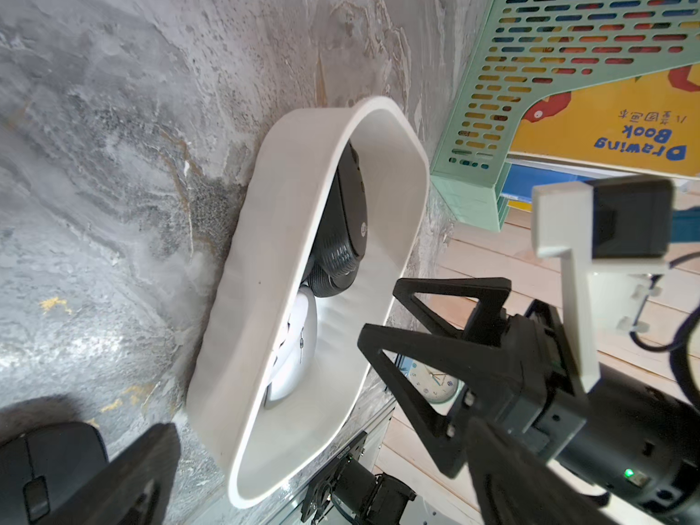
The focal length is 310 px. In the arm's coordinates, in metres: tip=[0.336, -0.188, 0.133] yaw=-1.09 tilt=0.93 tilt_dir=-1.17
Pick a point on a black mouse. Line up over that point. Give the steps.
Black mouse: pixel (24, 480)
Spot straight below the gripper: (136, 291)
Error right in the picture ~ -0.066 m
Error up in the picture ~ -0.044 m
Picture right, in the arm's axes = (cos(yaw), sin(yaw)) = (cos(-1.09), sin(-1.09)) = (0.462, -0.887)
Picture up, in the arm's axes = (-sin(yaw), cos(yaw)) = (0.887, 0.462)
Move = error right * picture right + error up * picture up = -0.066 * (0.462, -0.887) + (-0.044) * (0.887, 0.462) = (-0.070, 0.038) m
New position = tip + move = (0.336, -0.188) + (-0.070, 0.038) = (0.266, -0.150) m
Distance to move = sqrt((-0.070)**2 + 0.038**2) = 0.080 m
Already lined up (within 0.02 m)? 0.080 >= 0.02, so no
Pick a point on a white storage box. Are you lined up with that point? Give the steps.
White storage box: pixel (261, 444)
Spot straight below the gripper: (136, 291)
Error right in the picture ~ 0.034 m
Error up in the picture ~ -0.136 m
Picture right, in the arm's axes = (cos(yaw), sin(yaw)) = (cos(-1.09), sin(-1.09)) = (0.462, -0.887)
Picture up, in the arm's axes = (-sin(yaw), cos(yaw)) = (0.887, 0.462)
Move = error right * picture right + error up * picture up = 0.034 * (0.462, -0.887) + (-0.136) * (0.887, 0.462) = (-0.105, -0.093) m
New position = tip + move = (0.336, -0.188) + (-0.105, -0.093) = (0.231, -0.281) m
Distance to move = sqrt((-0.105)**2 + (-0.093)**2) = 0.140 m
Lined up (within 0.02 m)? 0.140 >= 0.02, so no
